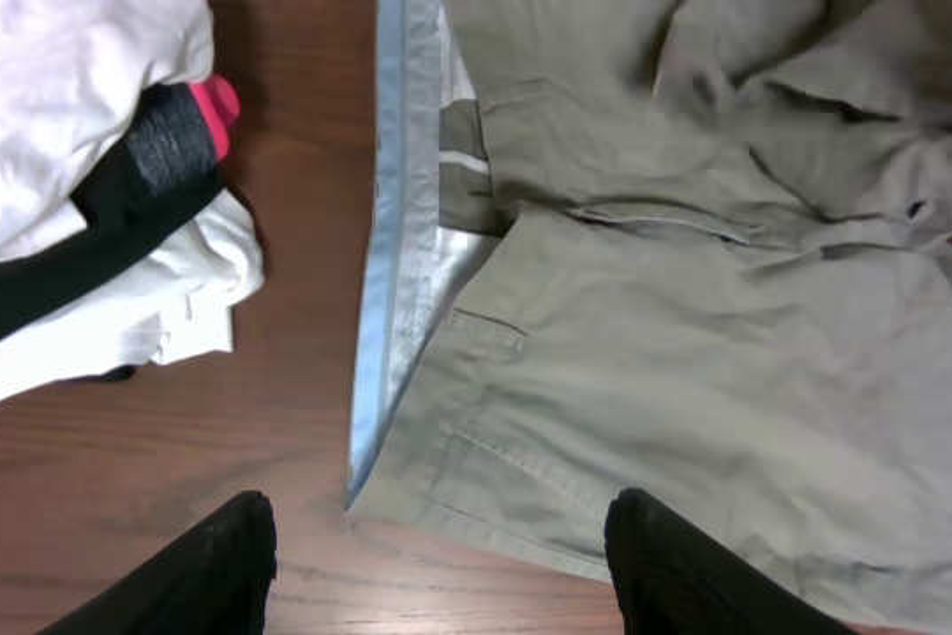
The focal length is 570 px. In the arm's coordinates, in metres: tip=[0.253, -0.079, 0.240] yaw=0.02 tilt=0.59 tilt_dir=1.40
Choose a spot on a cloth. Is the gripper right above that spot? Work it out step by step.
Cloth: at (714, 343)
Where the gripper would land: (388, 425)
Offset right in the picture ≈ 0.211 m
Offset up in the picture ≈ 0.054 m
Picture right, in the arm's axes = (cos(yaw), sin(yaw)) = (cos(0.02), sin(0.02)) = (1.000, 0.020)
Picture up, in the arm's axes = (-sin(yaw), cos(yaw)) = (-0.020, 1.000)
Move = offset right × picture right + offset up × picture up = 0.211 × (1.000, 0.020) + 0.054 × (-0.020, 1.000) = (0.210, 0.058) m
New position = tip + move = (0.253, -0.079) + (0.210, 0.058) = (0.463, -0.021) m
Length of the move = √(0.210² + 0.058²) = 0.218 m
Lined up (within 0.02 m)? 0.218 ≥ 0.02, so no
